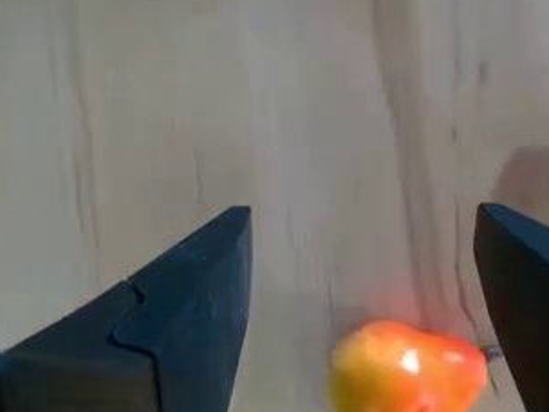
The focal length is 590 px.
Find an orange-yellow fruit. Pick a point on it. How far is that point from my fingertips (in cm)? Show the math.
Where the fingertips would meet: at (374, 225), depth ≈ 10.9 cm
Orange-yellow fruit: at (403, 382), depth ≈ 13.2 cm
Ahead = object depth − fingertip depth = 13.2 − 10.9 = 2.3 cm
Right of the fingertips ≈ 0.9 cm
Down from the fingertips ≈ 3.9 cm
Total distance = √(ahead² + right² + down²) = √(2.3² + 0.9² + 3.9²) = 4.6 cm
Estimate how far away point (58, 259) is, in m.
0.155
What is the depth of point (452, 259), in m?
0.145
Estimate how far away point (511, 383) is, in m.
0.144
